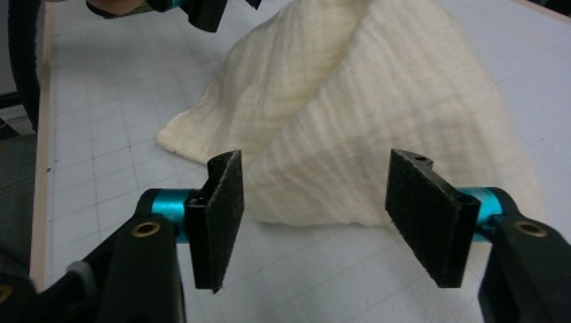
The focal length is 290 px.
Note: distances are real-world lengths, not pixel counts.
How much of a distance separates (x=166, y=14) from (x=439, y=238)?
37.0cm

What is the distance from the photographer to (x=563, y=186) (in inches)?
7.12

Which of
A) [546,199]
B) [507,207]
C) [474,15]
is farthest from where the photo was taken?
[474,15]

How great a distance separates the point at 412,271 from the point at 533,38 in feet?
0.998

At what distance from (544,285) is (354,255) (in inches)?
4.28

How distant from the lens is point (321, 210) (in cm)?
15.7

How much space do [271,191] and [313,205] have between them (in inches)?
0.92

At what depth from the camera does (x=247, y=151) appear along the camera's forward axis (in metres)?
0.182

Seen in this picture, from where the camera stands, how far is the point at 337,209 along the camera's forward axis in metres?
0.157

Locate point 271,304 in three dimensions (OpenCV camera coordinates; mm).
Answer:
(-7, 68, 138)

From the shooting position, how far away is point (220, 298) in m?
0.140

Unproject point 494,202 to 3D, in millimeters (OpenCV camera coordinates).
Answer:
(53, 10, 73)

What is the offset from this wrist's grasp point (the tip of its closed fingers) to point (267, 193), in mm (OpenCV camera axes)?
(-18, 10, 42)

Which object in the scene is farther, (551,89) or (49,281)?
(551,89)

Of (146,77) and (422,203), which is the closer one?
(422,203)

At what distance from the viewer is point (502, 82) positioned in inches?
9.86

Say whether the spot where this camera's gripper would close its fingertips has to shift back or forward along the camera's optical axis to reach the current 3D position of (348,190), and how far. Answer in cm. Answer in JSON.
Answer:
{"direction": "forward", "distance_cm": 4.0}

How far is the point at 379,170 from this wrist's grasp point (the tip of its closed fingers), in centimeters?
4.7

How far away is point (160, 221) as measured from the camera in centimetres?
7.0

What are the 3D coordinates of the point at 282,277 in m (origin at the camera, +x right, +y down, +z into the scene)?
(-0.001, 0.058, 0.146)

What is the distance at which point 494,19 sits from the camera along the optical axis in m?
0.327

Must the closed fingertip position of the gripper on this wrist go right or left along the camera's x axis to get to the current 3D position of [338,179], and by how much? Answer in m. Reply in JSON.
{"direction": "right", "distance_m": 0.019}

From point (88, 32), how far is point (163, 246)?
13.59 inches

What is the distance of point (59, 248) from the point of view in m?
0.156

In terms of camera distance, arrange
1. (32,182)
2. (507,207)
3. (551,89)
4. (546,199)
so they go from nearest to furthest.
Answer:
(507,207) → (546,199) → (551,89) → (32,182)

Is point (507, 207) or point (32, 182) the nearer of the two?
point (507, 207)

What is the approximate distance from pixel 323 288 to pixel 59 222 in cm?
15.2
